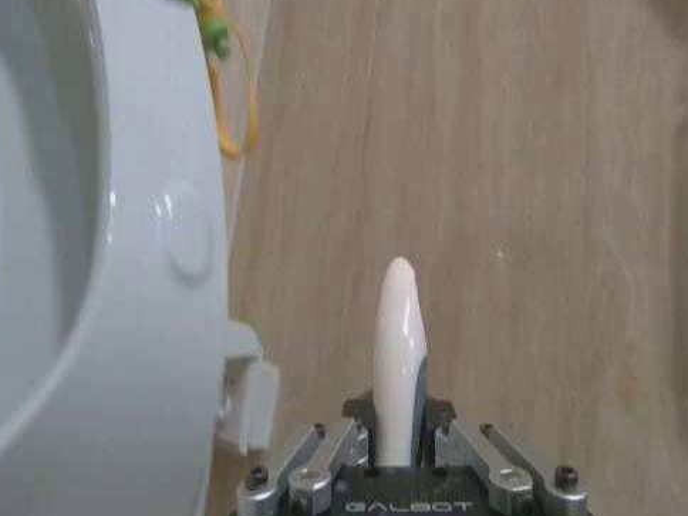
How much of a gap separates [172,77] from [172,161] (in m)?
0.04

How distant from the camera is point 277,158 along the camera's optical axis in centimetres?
80.7

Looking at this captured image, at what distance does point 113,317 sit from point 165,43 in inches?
5.43

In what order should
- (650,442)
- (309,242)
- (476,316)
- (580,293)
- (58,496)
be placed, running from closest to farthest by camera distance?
(58,496), (650,442), (580,293), (476,316), (309,242)

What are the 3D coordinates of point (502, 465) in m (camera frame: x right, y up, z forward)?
(0.047, -0.046, 0.134)

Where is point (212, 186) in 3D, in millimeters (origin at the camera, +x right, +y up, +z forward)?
(-85, 35, 309)

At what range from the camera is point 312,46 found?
840 millimetres

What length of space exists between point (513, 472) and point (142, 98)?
10.16 inches

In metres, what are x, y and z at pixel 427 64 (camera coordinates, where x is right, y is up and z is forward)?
(0.124, 0.214, 0.678)

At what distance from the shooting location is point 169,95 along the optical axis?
0.30 m

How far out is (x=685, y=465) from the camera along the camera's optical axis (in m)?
0.39

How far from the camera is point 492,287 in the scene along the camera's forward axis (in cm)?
53.5

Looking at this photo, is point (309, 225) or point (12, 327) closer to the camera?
point (12, 327)

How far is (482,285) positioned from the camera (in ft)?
1.78

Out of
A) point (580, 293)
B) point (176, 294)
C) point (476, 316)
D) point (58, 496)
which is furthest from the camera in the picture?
point (476, 316)

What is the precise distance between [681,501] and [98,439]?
0.46 metres

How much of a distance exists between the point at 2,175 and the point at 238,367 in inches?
16.02

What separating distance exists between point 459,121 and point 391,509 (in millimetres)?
552

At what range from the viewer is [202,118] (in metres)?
0.31

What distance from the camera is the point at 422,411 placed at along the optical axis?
18.4cm

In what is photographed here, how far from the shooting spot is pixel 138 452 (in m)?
0.26

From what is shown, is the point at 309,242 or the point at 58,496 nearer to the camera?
the point at 58,496

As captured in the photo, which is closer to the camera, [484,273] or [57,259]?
[57,259]
